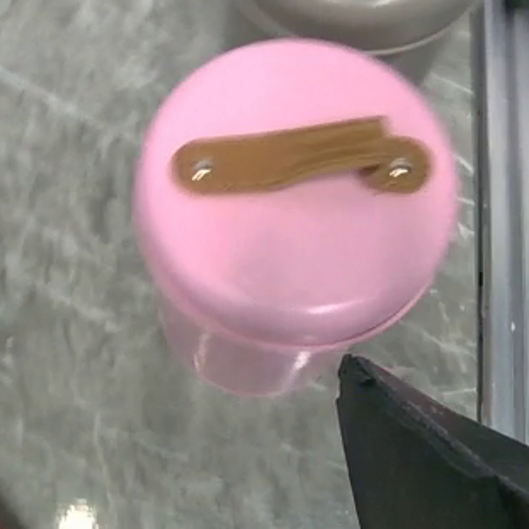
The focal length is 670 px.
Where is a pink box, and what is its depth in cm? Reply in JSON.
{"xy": [296, 218], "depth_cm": 20.8}
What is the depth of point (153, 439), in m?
0.350
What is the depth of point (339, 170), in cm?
20.9
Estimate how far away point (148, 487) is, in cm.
34.3
